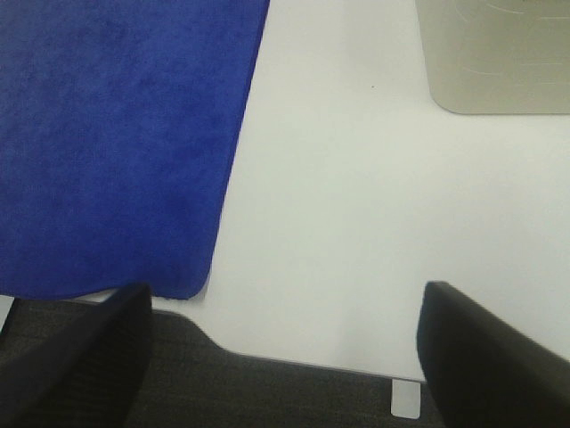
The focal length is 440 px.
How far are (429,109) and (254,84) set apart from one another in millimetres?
167

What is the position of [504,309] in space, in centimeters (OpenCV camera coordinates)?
(16.0, 8.1, 32.9)

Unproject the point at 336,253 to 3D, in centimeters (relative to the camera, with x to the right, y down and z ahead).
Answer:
(4.1, 4.4, 35.5)

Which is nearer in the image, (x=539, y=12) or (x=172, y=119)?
(x=539, y=12)

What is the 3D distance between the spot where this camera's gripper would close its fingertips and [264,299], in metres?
0.23

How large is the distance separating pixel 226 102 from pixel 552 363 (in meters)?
0.38

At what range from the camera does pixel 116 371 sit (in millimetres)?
97

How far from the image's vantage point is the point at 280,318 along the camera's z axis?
1.100 feet

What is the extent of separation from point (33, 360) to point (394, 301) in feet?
0.95

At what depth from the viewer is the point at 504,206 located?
36.4 cm

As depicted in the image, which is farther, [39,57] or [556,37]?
[39,57]

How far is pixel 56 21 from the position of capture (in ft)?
1.59

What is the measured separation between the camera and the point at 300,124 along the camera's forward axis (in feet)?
1.35

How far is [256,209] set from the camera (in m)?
0.38

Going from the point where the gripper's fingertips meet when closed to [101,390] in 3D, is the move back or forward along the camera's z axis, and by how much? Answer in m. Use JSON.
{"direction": "back", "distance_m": 0.031}

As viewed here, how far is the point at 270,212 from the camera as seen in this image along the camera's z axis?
0.38 m

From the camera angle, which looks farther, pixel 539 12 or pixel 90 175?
pixel 90 175

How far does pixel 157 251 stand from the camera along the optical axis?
0.37 metres

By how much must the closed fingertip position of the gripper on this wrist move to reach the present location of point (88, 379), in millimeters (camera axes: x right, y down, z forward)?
(-37, 2, -36)

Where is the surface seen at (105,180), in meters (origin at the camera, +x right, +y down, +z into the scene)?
(-0.160, -0.016, 0.398)

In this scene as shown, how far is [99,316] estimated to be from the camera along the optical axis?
0.314 feet

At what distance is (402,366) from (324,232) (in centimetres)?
11.4

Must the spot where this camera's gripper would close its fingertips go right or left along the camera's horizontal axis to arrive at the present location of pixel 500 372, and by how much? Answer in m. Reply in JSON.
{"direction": "right", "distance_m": 0.039}

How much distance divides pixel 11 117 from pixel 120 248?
0.19 metres

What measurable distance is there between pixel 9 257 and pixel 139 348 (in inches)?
12.99
